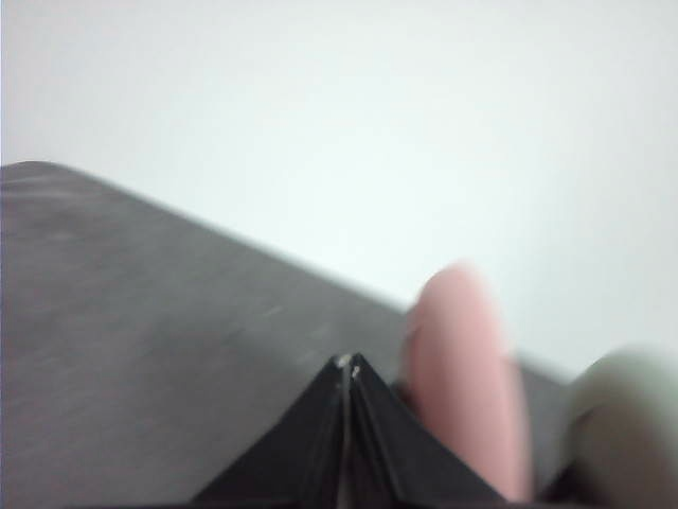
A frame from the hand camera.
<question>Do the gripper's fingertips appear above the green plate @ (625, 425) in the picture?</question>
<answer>yes</answer>
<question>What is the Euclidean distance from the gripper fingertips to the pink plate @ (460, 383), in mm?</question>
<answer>142 mm</answer>
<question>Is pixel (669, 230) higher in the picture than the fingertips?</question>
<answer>yes</answer>
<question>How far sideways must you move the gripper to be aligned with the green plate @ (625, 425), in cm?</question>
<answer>18.8 cm right</answer>
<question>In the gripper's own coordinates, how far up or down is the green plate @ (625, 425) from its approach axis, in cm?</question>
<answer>15.3 cm down</answer>
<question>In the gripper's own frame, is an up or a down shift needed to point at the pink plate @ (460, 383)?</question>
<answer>down</answer>
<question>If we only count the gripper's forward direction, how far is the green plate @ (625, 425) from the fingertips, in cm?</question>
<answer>16.2 cm</answer>
